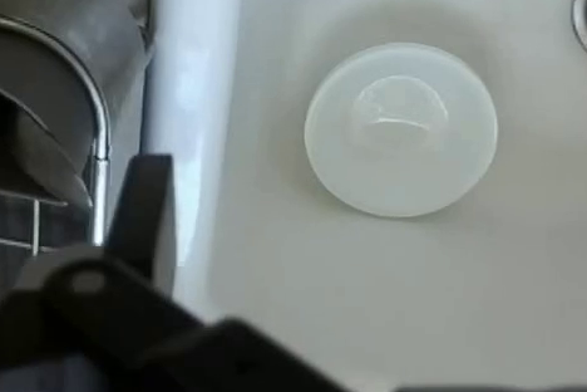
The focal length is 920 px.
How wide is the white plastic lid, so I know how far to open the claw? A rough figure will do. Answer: about 14 cm
